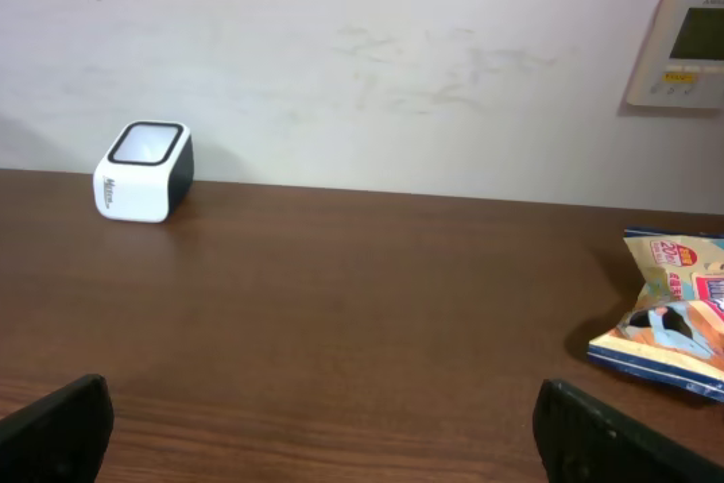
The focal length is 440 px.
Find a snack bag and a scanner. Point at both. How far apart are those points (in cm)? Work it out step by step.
Snack bag: pixel (689, 317), depth ~ 34.1 cm
Scanner: pixel (146, 170), depth ~ 50.0 cm
Offset in the image plane ~ 51.0 cm
Depth offset = 50.0 - 34.1 = 15.9 cm
Total distance = sqrt(offset in the image plane**2 + depth offset**2) = sqrt(51.0**2 + 15.9**2) = 53.4 cm
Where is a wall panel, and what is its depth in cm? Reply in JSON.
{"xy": [703, 50], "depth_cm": 51.6}
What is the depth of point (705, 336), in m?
0.336
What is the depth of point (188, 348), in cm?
34.2
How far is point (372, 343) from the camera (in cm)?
35.6
